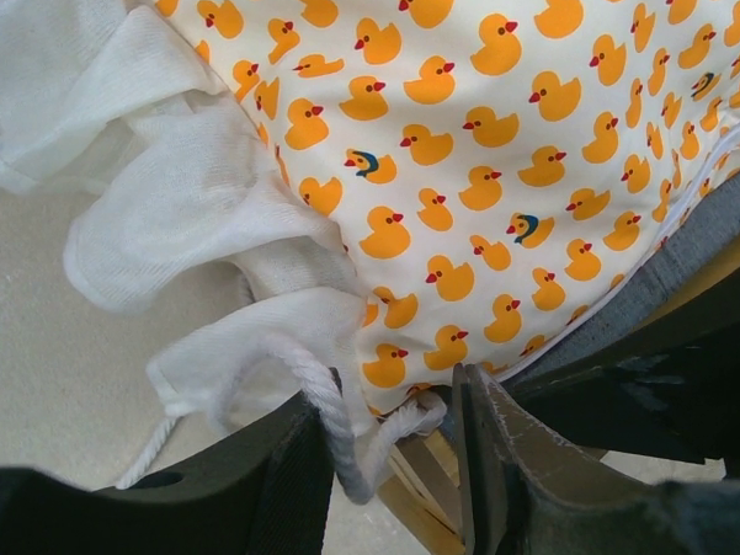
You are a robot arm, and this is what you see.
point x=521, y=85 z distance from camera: 154 mm.
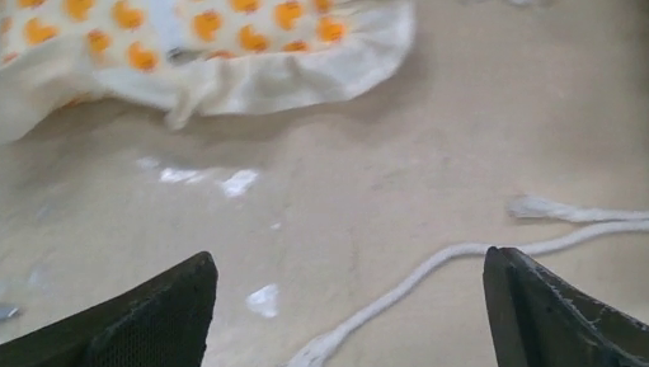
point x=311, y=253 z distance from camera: 314 mm.
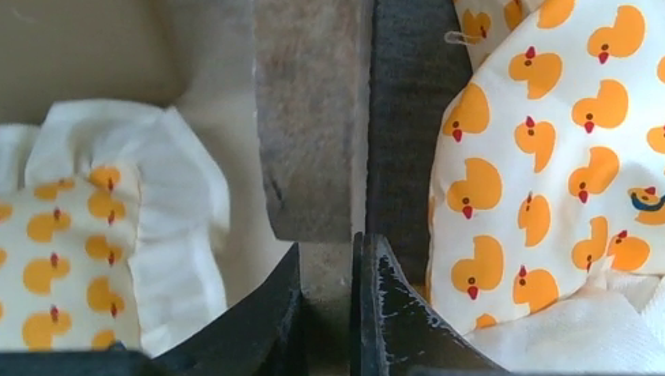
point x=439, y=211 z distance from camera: 164 mm.
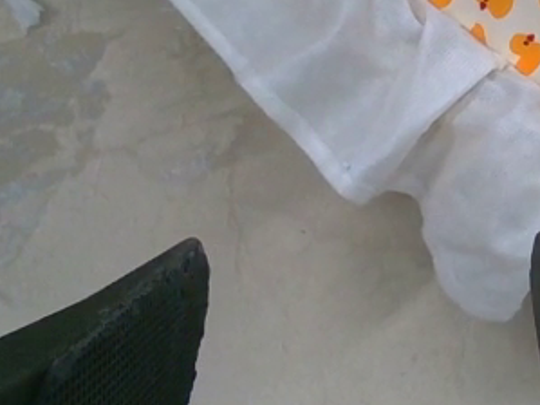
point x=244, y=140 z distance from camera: 367 mm.
